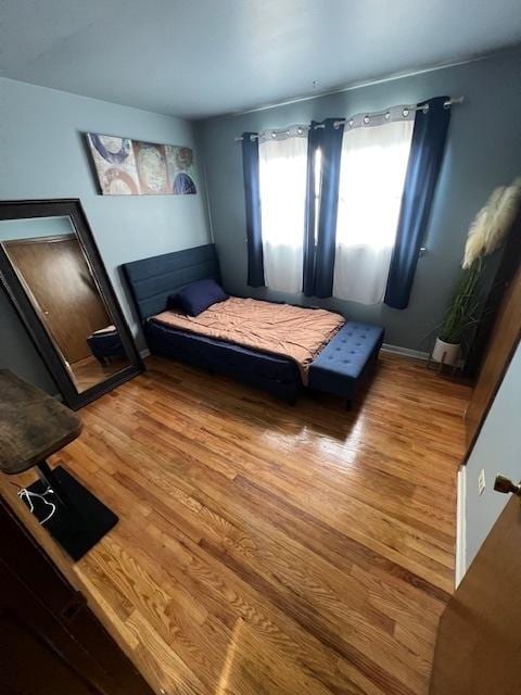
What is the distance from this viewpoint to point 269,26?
153 centimetres

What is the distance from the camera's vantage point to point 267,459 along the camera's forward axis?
6.30 ft

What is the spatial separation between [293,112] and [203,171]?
4.29ft

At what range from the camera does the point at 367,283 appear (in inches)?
115

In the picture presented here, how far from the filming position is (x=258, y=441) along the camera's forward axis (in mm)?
2066

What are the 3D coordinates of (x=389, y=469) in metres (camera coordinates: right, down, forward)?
(0.83, 0.79, 1.81)

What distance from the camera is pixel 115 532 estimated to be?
1.54m

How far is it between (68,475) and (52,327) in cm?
120

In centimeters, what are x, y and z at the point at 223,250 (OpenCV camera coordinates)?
(-51, -133, 383)

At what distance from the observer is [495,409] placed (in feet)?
4.74

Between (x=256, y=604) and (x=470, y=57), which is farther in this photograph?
(x=470, y=57)

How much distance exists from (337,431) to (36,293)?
8.45 ft

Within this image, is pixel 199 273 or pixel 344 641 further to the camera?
pixel 199 273

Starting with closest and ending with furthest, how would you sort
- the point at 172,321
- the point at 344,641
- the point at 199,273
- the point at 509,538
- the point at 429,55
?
the point at 509,538, the point at 344,641, the point at 429,55, the point at 172,321, the point at 199,273

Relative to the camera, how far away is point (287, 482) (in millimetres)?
1762

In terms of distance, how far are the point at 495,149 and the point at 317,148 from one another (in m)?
1.40

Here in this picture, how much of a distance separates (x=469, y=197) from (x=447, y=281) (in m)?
0.69

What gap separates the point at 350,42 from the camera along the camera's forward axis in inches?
67.6

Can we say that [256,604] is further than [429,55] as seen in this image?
No

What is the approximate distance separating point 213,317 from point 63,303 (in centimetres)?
135

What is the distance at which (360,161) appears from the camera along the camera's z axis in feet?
8.29

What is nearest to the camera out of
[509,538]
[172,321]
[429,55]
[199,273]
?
[509,538]

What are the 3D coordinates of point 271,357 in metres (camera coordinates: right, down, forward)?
(0.10, 0.09, 2.34)
